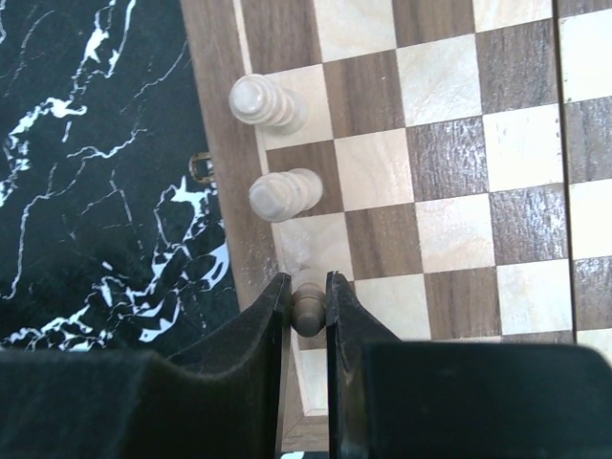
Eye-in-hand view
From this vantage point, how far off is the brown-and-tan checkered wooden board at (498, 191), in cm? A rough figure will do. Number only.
16
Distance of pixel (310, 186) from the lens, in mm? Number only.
163
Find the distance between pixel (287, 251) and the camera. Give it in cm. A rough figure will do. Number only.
19
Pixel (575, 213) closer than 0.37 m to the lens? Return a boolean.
true
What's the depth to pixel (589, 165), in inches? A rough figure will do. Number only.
6
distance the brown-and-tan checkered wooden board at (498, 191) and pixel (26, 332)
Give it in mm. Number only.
272
